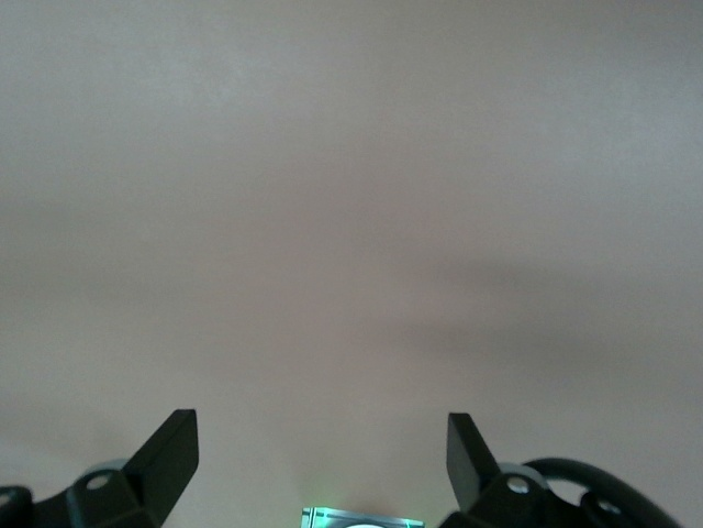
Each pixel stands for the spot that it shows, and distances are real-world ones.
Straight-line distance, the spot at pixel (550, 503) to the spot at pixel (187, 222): 533 mm.
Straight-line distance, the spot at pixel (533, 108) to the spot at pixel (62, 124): 577 mm.
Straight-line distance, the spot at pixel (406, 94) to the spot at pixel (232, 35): 215 mm.
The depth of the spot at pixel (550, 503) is 103 mm.
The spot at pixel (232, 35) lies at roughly 492 mm from the camera.
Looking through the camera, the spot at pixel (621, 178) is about 521 mm away.
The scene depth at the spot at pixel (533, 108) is 503 mm.
